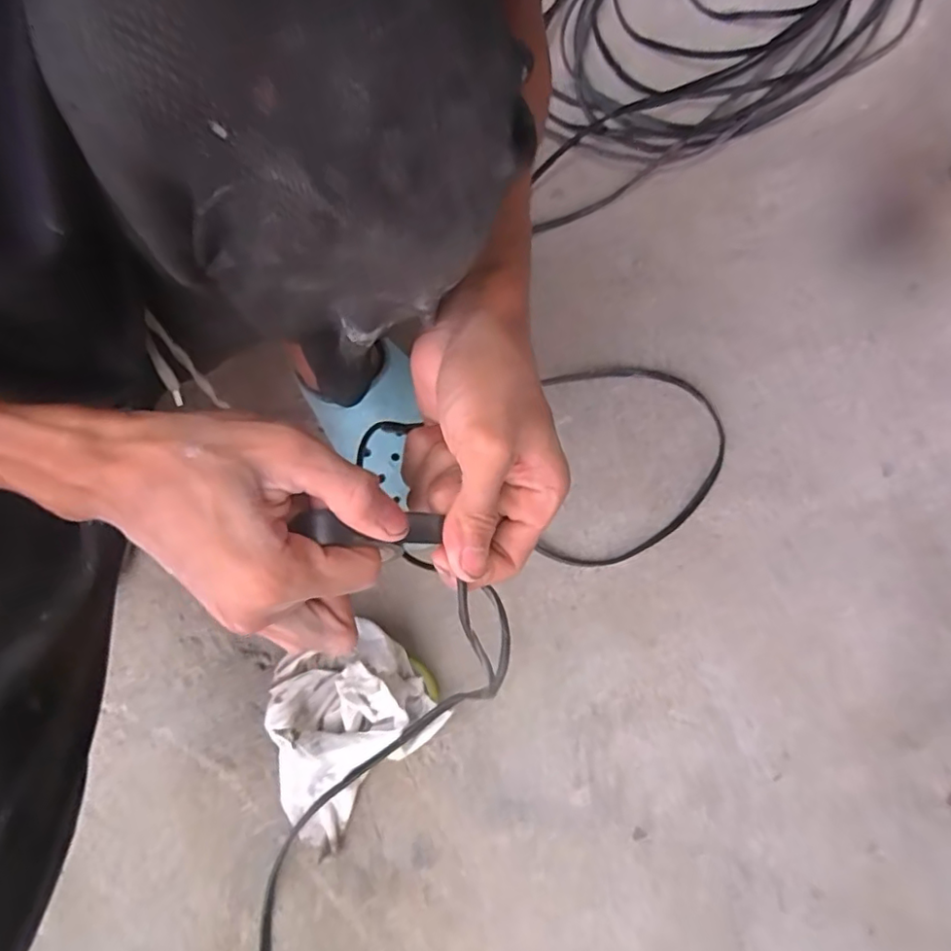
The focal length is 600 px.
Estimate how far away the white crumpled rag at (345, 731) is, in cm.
49.8
